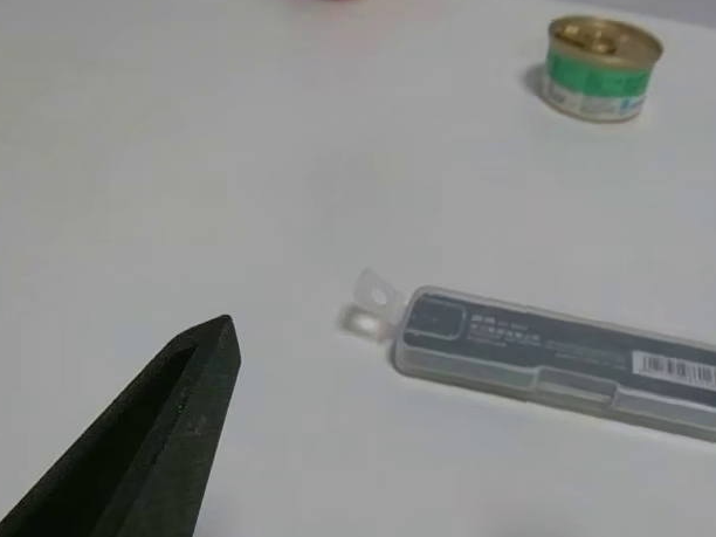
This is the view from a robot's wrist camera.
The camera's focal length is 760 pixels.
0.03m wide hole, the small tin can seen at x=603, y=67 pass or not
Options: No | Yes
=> No
